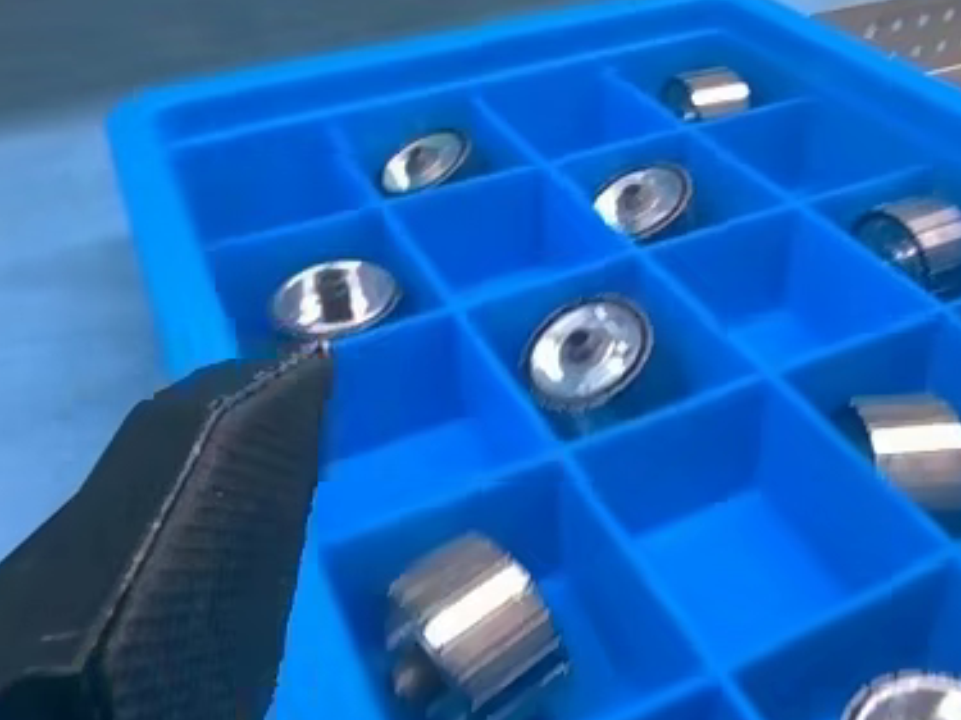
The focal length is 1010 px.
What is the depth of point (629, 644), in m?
0.191
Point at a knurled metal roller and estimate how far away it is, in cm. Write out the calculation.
Position in the image: (475, 649)
Opposite edges: (396, 579), (546, 703)
Size in pixels = √((546 − 396)² + (703 − 579)²) = 195 px
Real size ≈ 3.5 cm
Depth = focal length × real size ÷ size in pixels = 1010 × 3.5 ÷ 195 = 18.1 cm
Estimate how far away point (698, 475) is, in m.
0.228
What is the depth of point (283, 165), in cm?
32.0
